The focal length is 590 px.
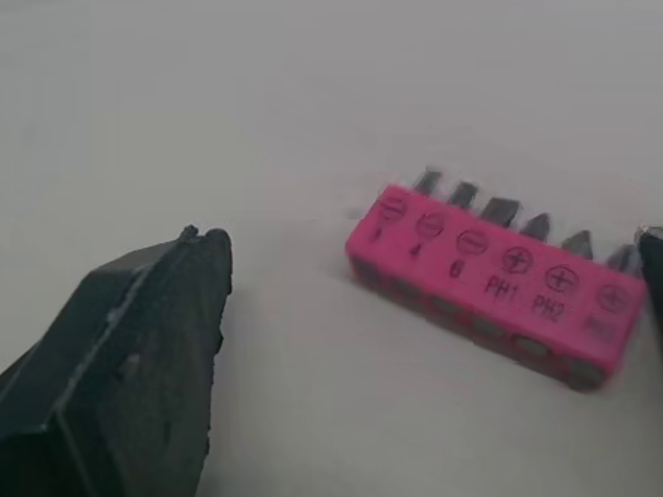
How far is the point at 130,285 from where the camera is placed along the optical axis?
6.9 centimetres

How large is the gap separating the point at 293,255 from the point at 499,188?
0.135ft

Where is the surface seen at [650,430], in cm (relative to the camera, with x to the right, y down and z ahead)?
(4.9, 2.8, 8.7)

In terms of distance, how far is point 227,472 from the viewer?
91mm

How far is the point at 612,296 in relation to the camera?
88mm

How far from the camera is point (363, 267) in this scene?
10.2 centimetres

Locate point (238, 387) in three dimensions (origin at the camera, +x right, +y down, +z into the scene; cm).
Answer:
(-1.5, 2.3, 10.0)

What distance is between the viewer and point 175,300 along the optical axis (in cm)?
7.5

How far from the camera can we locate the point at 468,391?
9.5cm

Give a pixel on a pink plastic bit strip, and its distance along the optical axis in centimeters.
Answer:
(497, 290), 9.2 centimeters

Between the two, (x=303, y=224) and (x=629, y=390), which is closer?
(x=629, y=390)

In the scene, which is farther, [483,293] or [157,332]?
[483,293]

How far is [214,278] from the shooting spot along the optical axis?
8.9 centimetres

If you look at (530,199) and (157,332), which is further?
(530,199)

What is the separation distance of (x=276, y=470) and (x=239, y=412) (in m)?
0.012

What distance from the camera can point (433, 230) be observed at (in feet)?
0.327

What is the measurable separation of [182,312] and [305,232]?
41 millimetres

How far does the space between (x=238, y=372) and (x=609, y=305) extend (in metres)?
0.062
